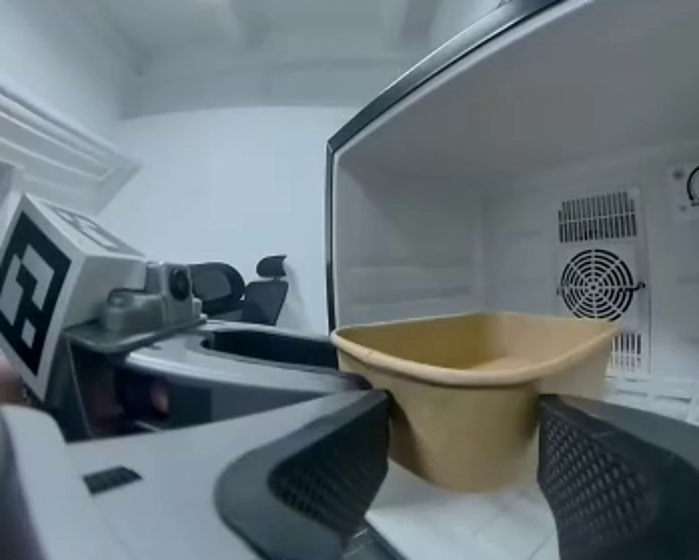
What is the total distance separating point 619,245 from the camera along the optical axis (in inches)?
8.41

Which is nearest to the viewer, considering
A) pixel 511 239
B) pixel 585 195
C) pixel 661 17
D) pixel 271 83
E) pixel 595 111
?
pixel 661 17

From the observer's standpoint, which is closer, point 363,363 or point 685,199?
point 363,363

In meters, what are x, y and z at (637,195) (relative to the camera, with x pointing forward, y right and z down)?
(0.193, 0.268, -0.082)

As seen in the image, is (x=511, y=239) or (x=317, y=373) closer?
(x=317, y=373)

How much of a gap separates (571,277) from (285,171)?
2612 millimetres

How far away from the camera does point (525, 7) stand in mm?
101

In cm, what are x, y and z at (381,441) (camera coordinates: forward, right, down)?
(9.7, 0.8, 5.3)

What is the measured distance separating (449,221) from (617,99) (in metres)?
0.26

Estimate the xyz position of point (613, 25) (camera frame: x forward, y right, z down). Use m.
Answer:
(0.074, 0.110, -0.122)

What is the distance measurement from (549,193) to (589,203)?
0.05 meters

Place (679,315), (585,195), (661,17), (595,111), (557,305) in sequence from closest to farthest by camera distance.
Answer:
(661,17) < (595,111) < (679,315) < (585,195) < (557,305)

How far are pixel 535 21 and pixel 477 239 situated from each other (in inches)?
12.40

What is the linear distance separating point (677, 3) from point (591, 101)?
9.1cm

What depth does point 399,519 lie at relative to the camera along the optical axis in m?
0.31

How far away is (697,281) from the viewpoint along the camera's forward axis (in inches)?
5.79

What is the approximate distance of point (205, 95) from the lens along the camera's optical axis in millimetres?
2641

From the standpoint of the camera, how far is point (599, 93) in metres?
0.12

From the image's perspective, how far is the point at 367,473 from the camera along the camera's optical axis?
3.44 inches

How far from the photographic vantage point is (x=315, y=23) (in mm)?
2528

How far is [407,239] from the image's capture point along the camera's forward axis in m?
0.35

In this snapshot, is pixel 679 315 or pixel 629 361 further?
pixel 629 361

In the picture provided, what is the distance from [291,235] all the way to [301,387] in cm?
253.1
